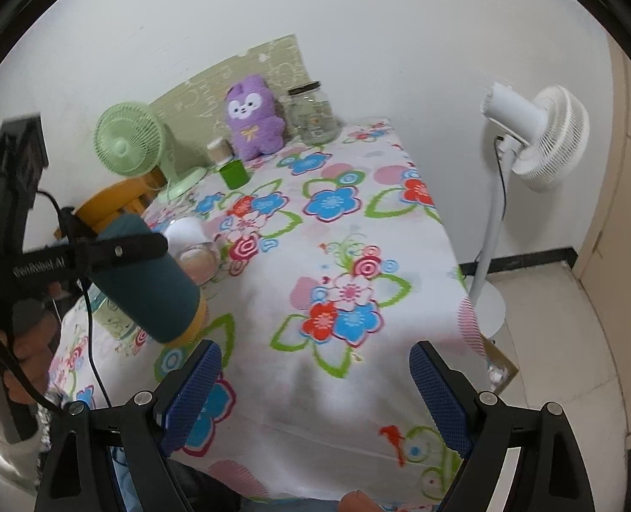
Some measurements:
The cup at pixel column 146, row 280 vs the surface at column 137, row 156, which is nearer the lens? Tell me briefly.

The cup at pixel column 146, row 280 is closer.

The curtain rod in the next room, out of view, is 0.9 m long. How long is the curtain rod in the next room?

0.9 m

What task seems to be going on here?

Someone seems to be using grippers to handle a dark teal cylindrical object at the table, though the exact goal isn't clear.

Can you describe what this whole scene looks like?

A table covered with a white cloth printed with colorful flowers stands against a pale wall, holding a small green fan, a purple plush toy, a clear glass jar and a few other items. A white fan on a stand is on the tiled floor to the right. Black gripper jaws with blue ridged pads reach in from the bottom, and a hand is visible at the left edge.

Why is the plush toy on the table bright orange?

The plush toy is actually purple, not orange.

Which object lies further away from the lens, the surface at column 377, row 182 or the surface at column 427, row 301? Tell me briefly.

The farther one is the surface at column 377, row 182.

